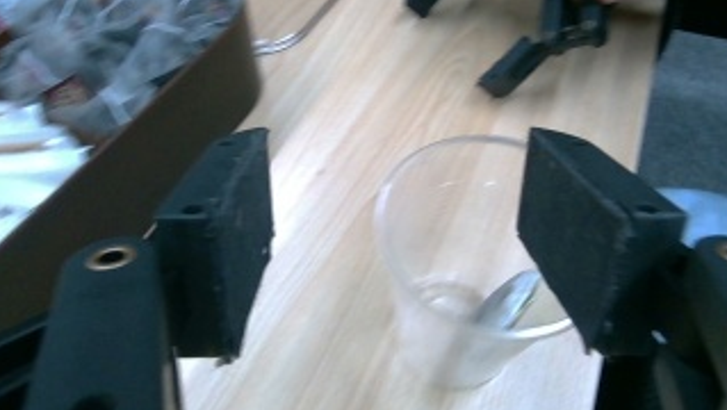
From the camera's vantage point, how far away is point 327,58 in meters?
0.331

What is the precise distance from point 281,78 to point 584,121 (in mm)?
192

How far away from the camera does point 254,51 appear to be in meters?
0.285

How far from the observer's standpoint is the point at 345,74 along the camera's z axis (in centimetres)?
32.2

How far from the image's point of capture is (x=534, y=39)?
282 mm

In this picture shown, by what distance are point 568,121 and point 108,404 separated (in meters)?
0.297

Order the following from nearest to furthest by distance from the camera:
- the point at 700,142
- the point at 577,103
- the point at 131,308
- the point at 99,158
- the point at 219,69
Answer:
the point at 131,308 → the point at 99,158 → the point at 219,69 → the point at 577,103 → the point at 700,142

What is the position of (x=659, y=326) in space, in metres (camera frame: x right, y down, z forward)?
(0.046, 0.019, 0.078)

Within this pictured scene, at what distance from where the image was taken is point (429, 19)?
1.165 feet

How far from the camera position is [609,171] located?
89 millimetres

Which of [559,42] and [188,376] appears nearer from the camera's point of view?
[188,376]

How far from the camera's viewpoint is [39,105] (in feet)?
0.743

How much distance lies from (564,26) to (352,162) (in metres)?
0.145

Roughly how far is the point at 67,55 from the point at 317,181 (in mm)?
137

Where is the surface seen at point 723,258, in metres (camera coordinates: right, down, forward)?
(0.051, 0.008, 0.070)

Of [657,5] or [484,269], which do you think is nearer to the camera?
[484,269]

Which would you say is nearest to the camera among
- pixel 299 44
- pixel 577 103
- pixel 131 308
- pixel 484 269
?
pixel 131 308

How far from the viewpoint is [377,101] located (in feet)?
1.009

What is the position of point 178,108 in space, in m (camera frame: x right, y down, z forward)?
(-0.090, -0.048, 0.238)

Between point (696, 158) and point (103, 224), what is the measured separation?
121.2 centimetres

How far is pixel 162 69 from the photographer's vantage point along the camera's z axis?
0.235 m

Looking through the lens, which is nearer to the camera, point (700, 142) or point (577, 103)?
point (577, 103)

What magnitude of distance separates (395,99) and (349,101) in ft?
0.094
